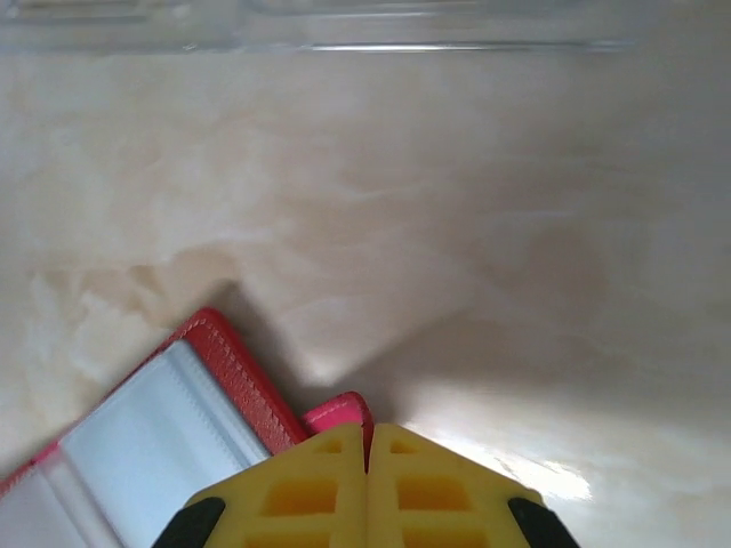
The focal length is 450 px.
Input: Estimate how far from the lens the spot at (213, 316) is. No need to be exact.
Output: 5 inches
Input: distance from camera to the spot at (42, 138)? No need to be exact.
Output: 6 inches
Input: What distance is the spot at (634, 29) from the camera at? No need to be exact.
Output: 4 inches
Input: Which is at a greater distance from the camera, the spot at (351, 148) or the spot at (268, 531)?
Output: the spot at (351, 148)
Input: Camera distance of the spot at (120, 19)? No need to be exact.
Output: 5 inches
Input: Work out how far the spot at (468, 291) is from the camera's viewpoint. No need to be exact.
Output: 5 inches
